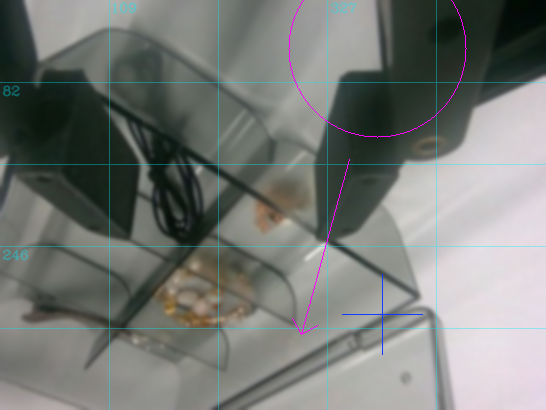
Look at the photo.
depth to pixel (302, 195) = 112 mm
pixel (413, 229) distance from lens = 162 mm
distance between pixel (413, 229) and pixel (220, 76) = 102 mm
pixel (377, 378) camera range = 126 mm
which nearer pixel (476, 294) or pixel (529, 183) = pixel (529, 183)
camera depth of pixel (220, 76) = 124 mm
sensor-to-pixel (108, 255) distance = 181 mm
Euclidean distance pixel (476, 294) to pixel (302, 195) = 126 mm
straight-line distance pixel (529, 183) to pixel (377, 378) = 92 mm
